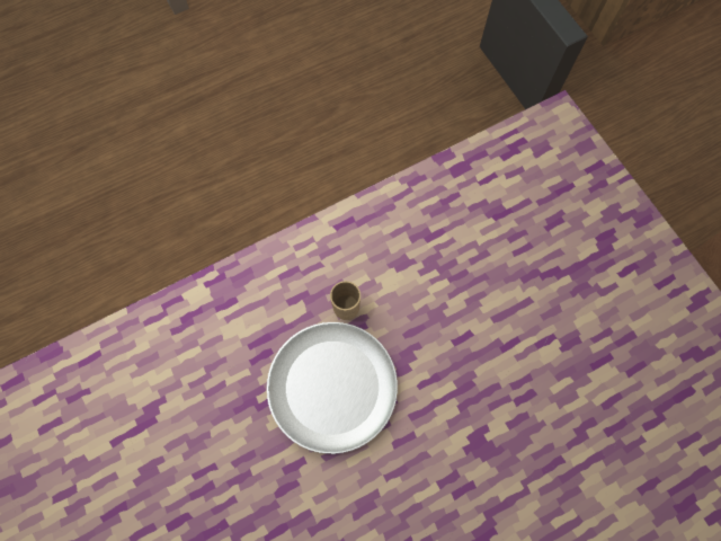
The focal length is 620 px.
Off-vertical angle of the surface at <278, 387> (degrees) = 72°
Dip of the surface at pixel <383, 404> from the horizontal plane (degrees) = 19°
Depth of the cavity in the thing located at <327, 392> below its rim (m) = 0.016 m
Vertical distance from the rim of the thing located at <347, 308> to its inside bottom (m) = 0.076 m
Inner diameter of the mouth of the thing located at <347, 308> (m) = 0.051 m
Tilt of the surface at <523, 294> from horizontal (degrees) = 0°
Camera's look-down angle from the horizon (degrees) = 71°
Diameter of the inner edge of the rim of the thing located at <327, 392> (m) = 0.236 m
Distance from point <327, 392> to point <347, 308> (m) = 0.167 m
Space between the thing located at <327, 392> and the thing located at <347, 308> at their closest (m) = 0.011 m
